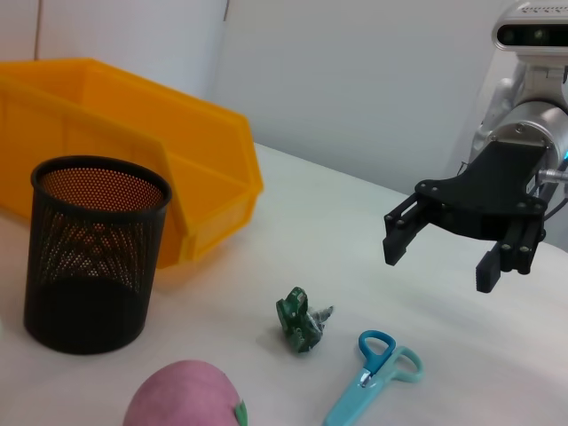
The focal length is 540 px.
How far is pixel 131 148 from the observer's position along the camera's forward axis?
39.1cm

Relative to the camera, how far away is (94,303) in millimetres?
329

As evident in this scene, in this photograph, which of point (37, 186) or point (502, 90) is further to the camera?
point (502, 90)

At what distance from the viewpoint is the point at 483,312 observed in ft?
1.746

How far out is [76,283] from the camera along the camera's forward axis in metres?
0.322

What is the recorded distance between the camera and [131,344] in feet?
1.186

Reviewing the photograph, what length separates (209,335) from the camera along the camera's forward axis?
1.284 ft

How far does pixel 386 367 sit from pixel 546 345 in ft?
0.663

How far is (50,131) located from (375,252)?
1.146 ft

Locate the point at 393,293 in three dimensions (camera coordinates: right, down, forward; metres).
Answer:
(0.111, 0.075, 0.521)

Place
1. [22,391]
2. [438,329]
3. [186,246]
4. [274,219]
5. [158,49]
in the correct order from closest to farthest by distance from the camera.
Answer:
1. [22,391]
2. [186,246]
3. [438,329]
4. [274,219]
5. [158,49]

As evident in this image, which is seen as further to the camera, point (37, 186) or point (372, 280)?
point (372, 280)

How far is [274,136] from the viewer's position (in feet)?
2.894

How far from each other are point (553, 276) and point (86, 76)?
579 millimetres

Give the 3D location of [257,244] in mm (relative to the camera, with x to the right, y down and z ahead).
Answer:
(-20, 30, 540)

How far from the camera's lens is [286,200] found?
0.666 m

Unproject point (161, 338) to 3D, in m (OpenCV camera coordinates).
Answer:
(-0.080, 0.085, 0.375)

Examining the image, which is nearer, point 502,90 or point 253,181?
point 253,181

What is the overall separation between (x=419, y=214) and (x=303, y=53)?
1.665 ft

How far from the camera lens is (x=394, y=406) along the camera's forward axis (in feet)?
1.228

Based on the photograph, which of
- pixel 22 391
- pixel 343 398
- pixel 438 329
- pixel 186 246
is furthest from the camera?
pixel 438 329

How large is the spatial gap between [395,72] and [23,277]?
0.592 m

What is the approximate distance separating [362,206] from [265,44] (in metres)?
0.304
